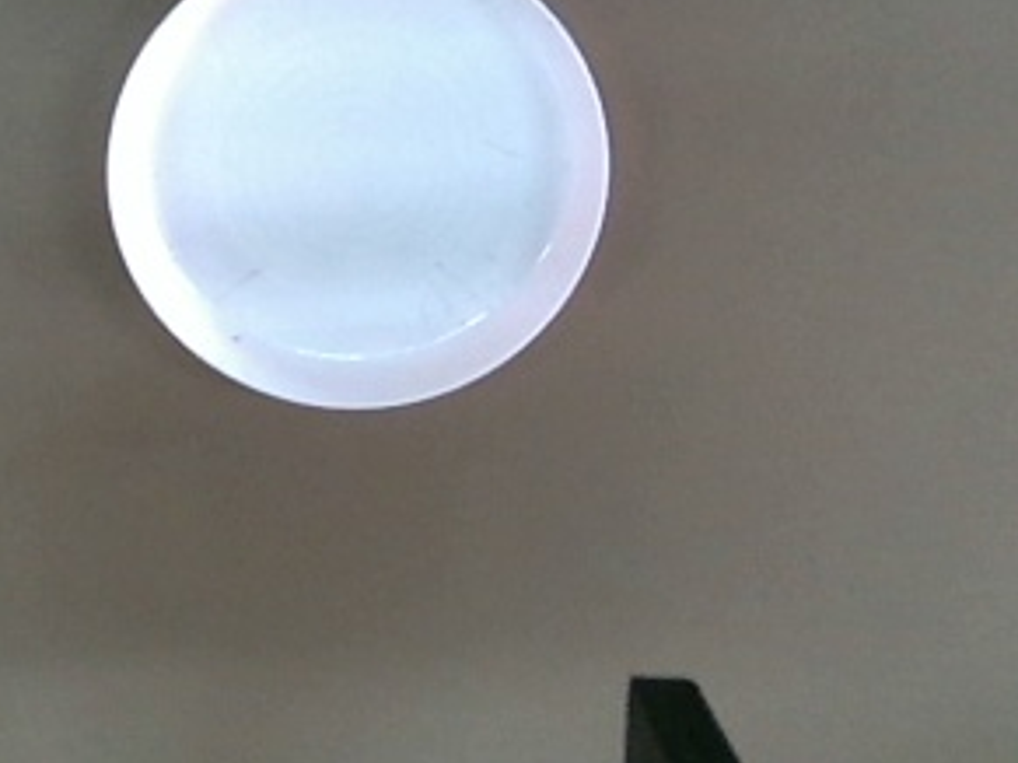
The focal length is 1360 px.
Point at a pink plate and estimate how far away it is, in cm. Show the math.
Pixel: (358, 169)
Edge pixels: (106, 171), (610, 171)
Size in pixels = 610 - 106 = 504 px
True size ≈ 18.7 cm
Distance = focal length · true size / size in pixels = 1360 · 18.7 / 504 = 50.5 cm
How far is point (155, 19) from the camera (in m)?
0.497
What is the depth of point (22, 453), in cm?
55.2
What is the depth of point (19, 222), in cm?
52.0
